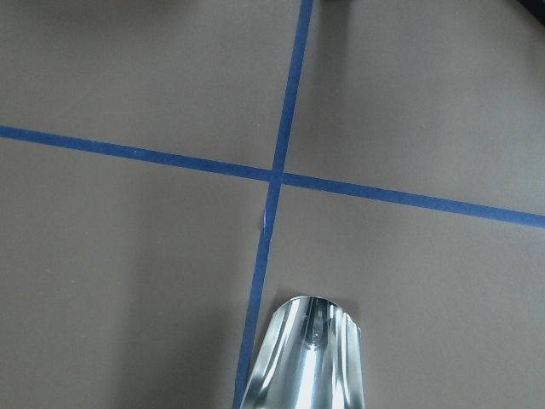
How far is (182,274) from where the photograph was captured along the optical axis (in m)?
0.341

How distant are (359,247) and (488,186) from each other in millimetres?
122

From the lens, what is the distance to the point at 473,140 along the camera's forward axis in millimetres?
337

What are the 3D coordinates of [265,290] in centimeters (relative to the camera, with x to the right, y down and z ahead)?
(-0.7, 7.6, 33.9)

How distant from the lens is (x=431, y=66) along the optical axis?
33.9 cm

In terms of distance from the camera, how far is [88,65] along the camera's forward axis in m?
0.346

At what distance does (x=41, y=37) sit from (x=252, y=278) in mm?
282

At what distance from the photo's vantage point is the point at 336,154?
34.0 centimetres

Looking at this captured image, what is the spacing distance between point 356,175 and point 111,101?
0.223 meters

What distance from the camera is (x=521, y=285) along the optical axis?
1.097 ft

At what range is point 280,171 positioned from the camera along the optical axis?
341 mm

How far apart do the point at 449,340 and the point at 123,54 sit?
374 mm

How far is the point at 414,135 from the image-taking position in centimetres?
33.8

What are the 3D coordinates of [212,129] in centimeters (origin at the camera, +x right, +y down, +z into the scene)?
(-5.3, -6.4, 34.3)

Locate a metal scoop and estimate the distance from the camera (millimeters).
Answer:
[308, 359], 323 millimeters
